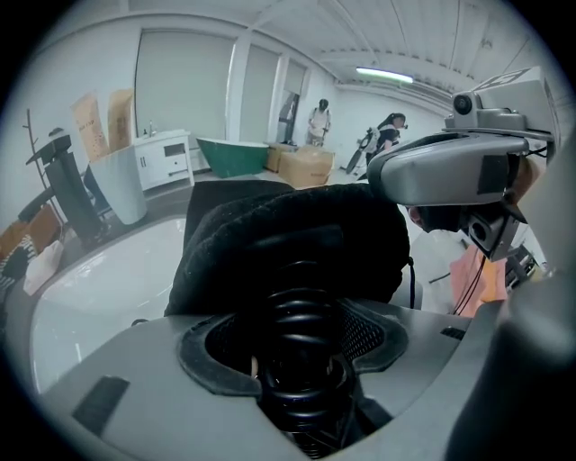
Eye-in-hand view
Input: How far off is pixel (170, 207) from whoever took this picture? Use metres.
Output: 0.204 metres.
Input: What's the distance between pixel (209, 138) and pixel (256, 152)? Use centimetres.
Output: 94.3 centimetres.
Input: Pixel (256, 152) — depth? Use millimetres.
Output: 2174 millimetres.
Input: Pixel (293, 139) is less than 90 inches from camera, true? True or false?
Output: False.
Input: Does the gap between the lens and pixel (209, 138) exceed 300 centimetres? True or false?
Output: False.
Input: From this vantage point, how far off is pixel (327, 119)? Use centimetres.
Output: 205.1 centimetres.
